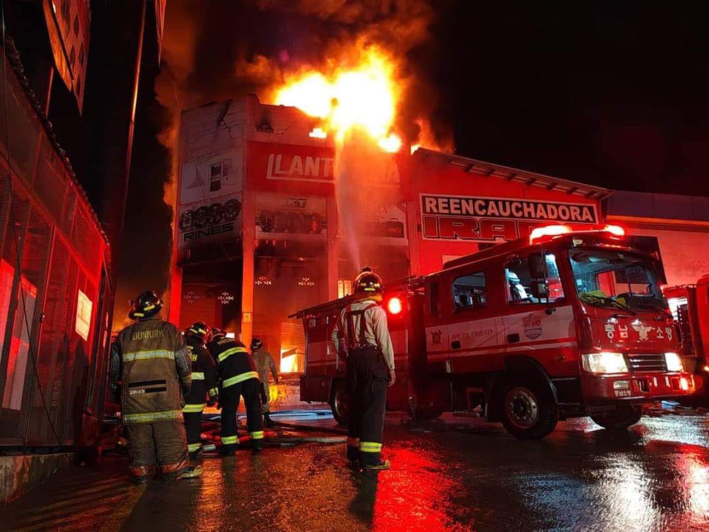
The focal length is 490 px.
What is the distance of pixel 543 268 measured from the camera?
5809 millimetres

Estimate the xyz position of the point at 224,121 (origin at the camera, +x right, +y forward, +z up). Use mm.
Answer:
(-5062, 18922, 5614)

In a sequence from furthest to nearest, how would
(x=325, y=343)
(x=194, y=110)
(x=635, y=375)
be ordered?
(x=194, y=110) > (x=325, y=343) > (x=635, y=375)

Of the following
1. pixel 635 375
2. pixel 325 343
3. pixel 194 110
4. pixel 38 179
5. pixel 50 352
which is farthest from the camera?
pixel 194 110

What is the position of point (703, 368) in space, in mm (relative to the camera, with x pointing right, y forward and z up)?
(6056, 8438, -1776)

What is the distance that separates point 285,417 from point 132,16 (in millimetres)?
10022

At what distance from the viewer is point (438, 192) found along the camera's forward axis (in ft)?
65.1

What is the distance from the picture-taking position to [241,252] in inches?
696

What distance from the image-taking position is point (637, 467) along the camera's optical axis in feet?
13.6

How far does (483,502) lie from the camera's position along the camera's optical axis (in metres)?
3.16

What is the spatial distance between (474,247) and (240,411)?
1120 centimetres

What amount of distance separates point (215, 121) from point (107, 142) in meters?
8.93

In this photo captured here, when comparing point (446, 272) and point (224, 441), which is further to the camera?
point (446, 272)

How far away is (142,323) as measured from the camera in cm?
446

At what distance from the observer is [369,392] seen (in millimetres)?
4438

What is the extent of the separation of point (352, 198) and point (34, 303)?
51.6ft

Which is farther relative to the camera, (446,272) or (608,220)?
(608,220)

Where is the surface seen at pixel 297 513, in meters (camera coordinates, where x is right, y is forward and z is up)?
(-0.35, 2.97, -1.51)

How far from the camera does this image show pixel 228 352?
6070 mm

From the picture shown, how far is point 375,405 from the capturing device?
439 centimetres

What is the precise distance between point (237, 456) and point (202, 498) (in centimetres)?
211

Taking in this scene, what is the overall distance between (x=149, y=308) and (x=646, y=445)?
5.44m
